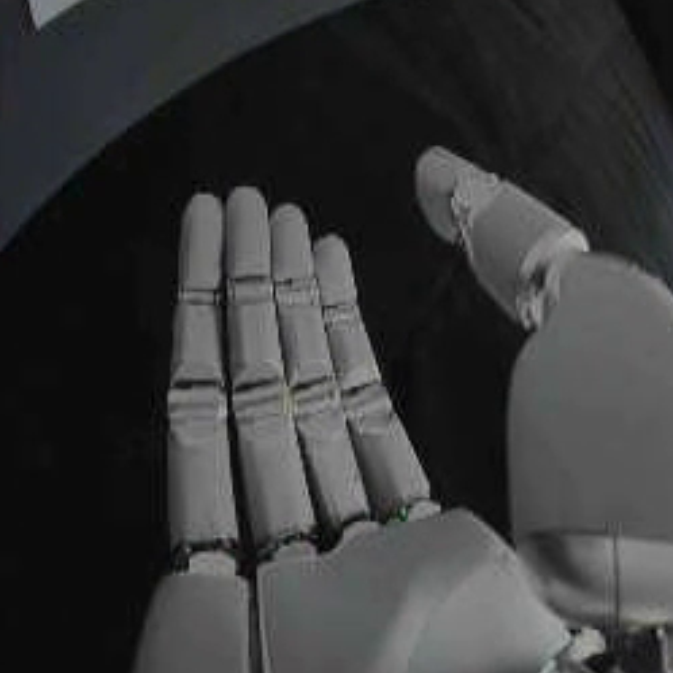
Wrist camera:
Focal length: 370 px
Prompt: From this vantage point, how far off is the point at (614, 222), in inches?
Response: About 46.4 inches.

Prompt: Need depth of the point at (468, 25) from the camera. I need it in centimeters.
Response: The point at (468, 25) sits about 90.2 centimeters away.

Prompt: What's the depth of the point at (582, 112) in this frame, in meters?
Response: About 1.149 meters from the camera.

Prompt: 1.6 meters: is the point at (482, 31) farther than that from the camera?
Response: nope

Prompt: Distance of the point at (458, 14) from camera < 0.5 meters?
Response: nope

